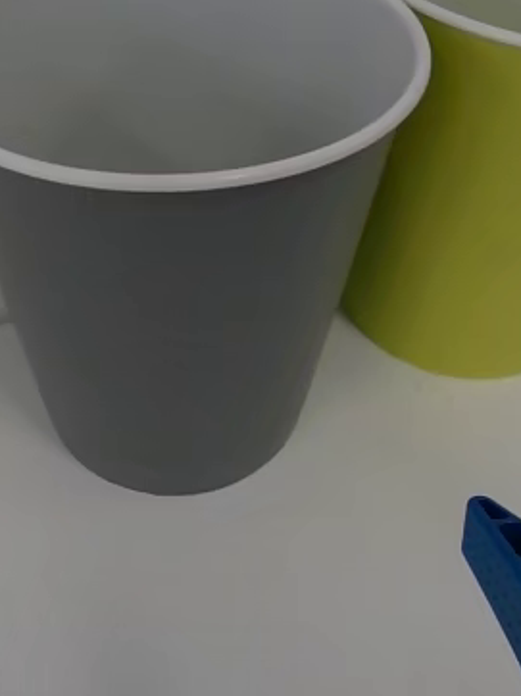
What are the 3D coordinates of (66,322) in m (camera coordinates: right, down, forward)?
(-0.081, -0.011, 0.311)

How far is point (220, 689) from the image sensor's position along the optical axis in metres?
0.35

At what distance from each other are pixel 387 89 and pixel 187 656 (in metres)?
0.27

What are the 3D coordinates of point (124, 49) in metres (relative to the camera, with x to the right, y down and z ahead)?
(-0.072, -0.158, 0.385)

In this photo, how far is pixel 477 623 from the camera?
38.4 cm

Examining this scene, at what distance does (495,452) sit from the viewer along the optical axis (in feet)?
1.49

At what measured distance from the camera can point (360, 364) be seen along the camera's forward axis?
49.3 centimetres

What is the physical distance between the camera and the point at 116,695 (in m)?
0.35

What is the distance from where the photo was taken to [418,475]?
0.44 m

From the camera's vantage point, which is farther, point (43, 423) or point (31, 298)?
point (43, 423)

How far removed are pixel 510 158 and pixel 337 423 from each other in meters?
0.18

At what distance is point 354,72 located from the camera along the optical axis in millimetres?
351

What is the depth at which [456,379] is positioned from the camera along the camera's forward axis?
0.49m

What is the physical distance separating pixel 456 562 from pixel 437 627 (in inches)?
1.51

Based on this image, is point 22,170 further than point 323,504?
No

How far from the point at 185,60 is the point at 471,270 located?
0.19m

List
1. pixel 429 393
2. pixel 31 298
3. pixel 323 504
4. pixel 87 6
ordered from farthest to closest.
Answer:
pixel 429 393 → pixel 323 504 → pixel 87 6 → pixel 31 298

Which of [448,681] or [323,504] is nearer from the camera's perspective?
[448,681]

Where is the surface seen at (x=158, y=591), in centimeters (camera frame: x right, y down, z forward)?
(-5.1, 12.1, 38.1)

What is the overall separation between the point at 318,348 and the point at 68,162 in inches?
6.77

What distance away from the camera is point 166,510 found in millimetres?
411

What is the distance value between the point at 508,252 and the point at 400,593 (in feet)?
0.59

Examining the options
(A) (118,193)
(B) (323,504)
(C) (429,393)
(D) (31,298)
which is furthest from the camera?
(C) (429,393)
